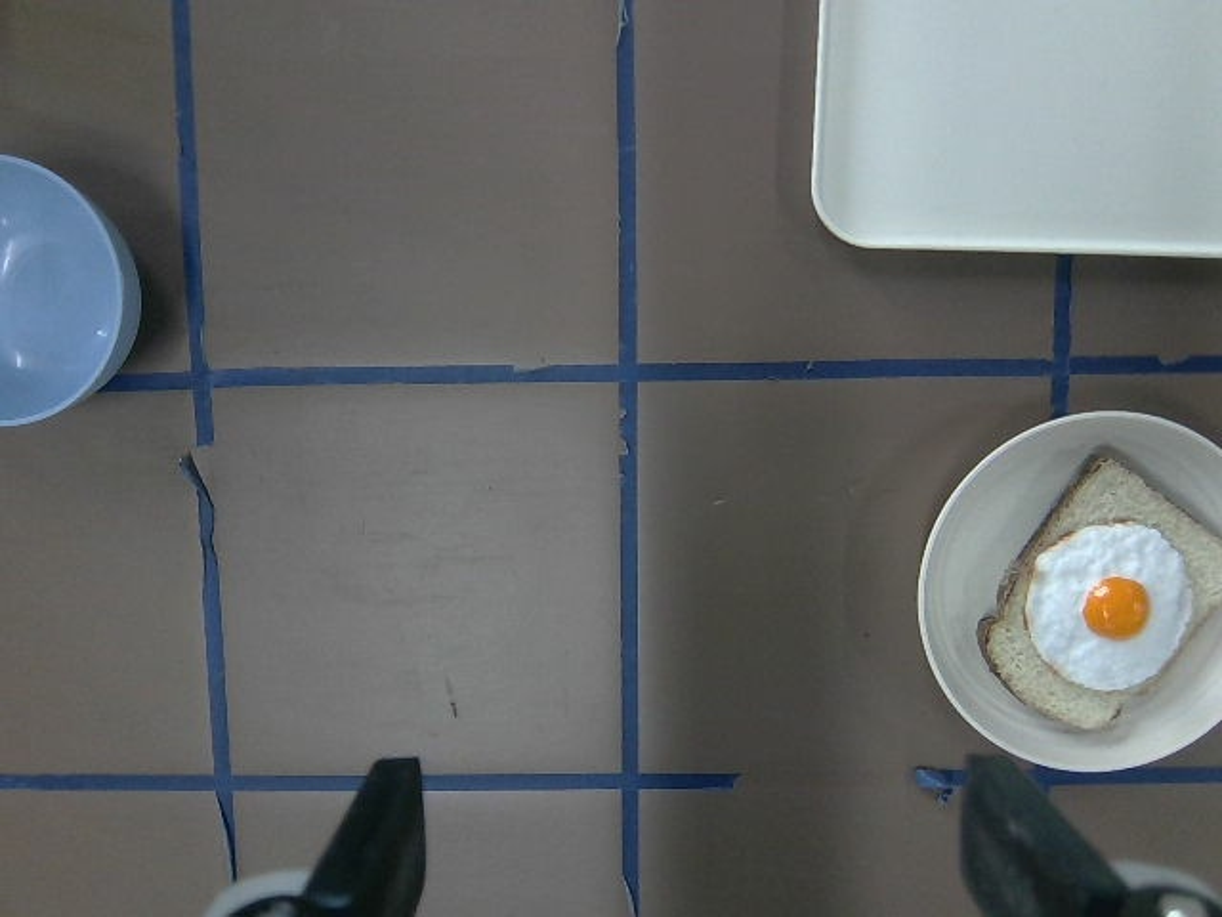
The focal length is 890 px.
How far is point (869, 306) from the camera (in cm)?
48.8
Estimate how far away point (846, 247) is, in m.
0.48
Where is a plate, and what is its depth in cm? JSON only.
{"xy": [1007, 495], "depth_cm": 49.2}
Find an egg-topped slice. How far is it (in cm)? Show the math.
Position in the image: (1110, 597)
Edge pixels: (1109, 524), (1109, 688)
Size in the image = 688 − 524 = 164 px
True size ≈ 9.1 cm
Depth = focal length × true size ÷ size in the image = 890 × 9.1 ÷ 164 = 49.4 cm
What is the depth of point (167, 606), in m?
0.51
